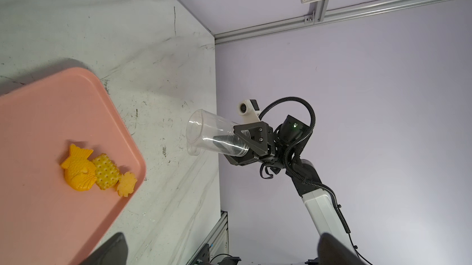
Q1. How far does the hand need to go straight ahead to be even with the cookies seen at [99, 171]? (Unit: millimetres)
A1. 176

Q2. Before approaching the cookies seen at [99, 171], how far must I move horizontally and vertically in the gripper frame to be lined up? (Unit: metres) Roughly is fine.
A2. left 0.19 and down 0.09

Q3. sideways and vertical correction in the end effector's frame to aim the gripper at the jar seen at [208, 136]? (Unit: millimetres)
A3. left 29 and down 61

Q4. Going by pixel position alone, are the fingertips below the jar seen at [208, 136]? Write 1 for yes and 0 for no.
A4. 1

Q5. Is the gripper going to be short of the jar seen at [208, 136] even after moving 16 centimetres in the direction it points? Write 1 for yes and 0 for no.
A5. 1

